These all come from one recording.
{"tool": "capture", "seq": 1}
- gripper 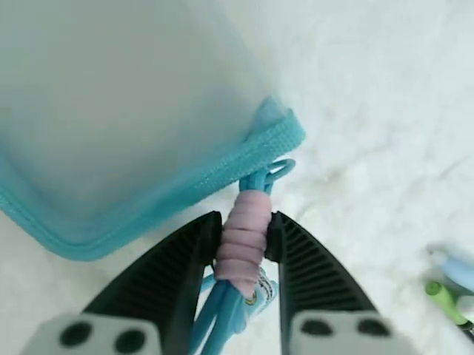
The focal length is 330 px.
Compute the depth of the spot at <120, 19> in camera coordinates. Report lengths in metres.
roughly 0.132 m
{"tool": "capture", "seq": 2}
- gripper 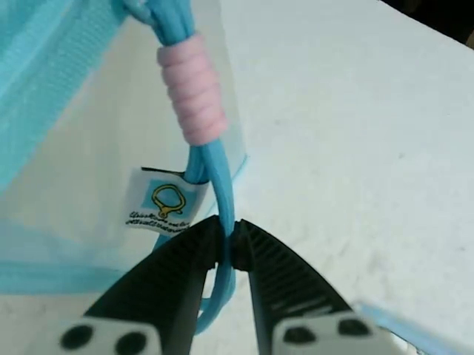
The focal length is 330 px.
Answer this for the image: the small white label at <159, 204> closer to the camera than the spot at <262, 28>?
yes
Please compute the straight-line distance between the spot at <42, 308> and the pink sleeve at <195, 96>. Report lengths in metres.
roughly 0.234 m
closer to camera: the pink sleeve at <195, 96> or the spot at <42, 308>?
the pink sleeve at <195, 96>
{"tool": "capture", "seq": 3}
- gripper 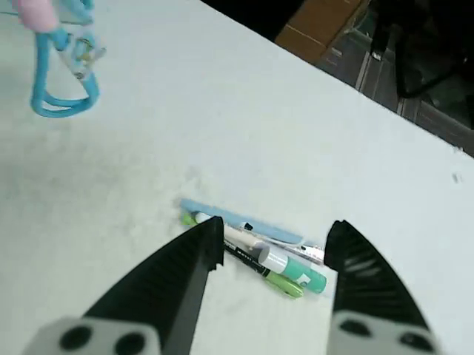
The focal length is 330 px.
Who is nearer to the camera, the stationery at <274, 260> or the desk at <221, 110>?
the stationery
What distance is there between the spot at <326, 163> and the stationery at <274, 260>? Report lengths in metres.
roughly 0.153 m
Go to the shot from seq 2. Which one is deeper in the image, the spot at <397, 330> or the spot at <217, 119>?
the spot at <397, 330>
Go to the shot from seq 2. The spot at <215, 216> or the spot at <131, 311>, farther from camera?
the spot at <215, 216>
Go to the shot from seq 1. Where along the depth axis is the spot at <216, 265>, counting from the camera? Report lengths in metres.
roughly 0.118 m
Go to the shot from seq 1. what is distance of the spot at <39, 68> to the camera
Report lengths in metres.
roughly 0.140 m
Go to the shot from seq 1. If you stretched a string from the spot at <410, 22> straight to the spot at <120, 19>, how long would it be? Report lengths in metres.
roughly 0.113 m
